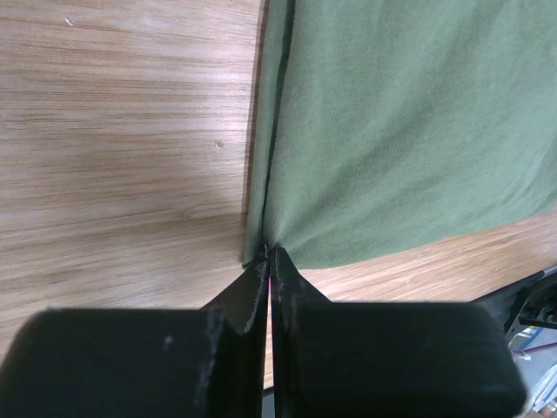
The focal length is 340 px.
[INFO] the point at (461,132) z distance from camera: 184mm.
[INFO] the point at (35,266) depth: 108mm.
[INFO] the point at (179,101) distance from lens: 107mm.
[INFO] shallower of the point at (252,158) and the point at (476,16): The point at (252,158).
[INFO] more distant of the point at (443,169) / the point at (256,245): The point at (443,169).
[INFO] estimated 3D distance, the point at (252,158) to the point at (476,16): 120mm.
